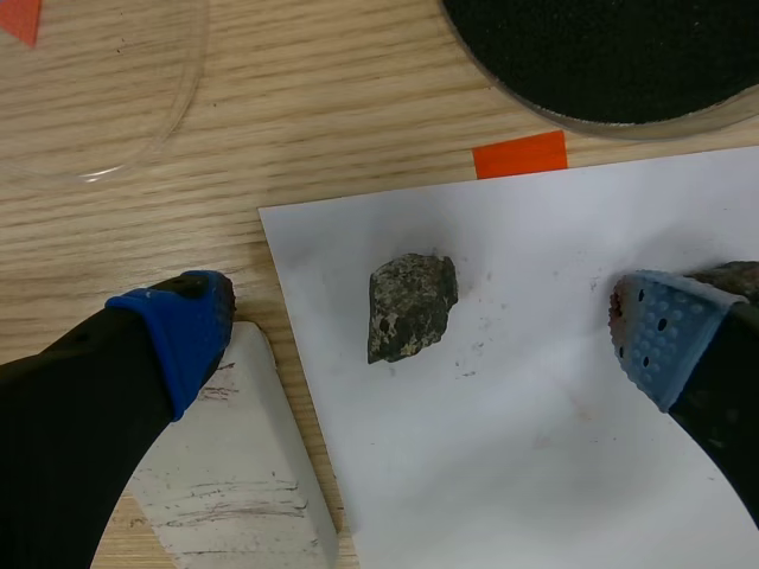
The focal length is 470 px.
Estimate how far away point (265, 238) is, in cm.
12.2
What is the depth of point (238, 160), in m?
0.113
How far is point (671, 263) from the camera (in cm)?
11.3
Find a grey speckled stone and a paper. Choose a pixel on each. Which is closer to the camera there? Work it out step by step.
Grey speckled stone: at (412, 289), depth ~ 10.7 cm
Paper: at (504, 447), depth ~ 14.6 cm
Comparison: 10.7 < 14.6
Closer: grey speckled stone
